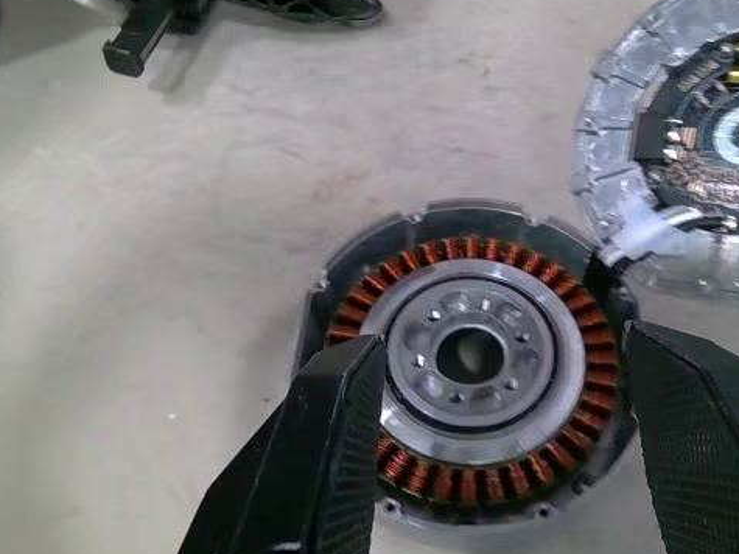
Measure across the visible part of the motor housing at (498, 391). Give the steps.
True span: about 9.2 cm
Edge pixels: (397, 217), (565, 507)
Span in pixels = sqrt((565 - 397)^2 + (507 - 217)^2) = 335 px
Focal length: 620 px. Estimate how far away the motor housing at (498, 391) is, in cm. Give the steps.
Distance = focal length * true span / span in pixels = 620 * 9.2 / 335 = 17.0 cm
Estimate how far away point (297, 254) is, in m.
0.210
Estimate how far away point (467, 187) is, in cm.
22.4
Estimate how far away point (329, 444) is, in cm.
7.0
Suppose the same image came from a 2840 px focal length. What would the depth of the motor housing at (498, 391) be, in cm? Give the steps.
Distance = focal length * true span / span in pixels = 2840 * 9.2 / 335 = 78.0 cm
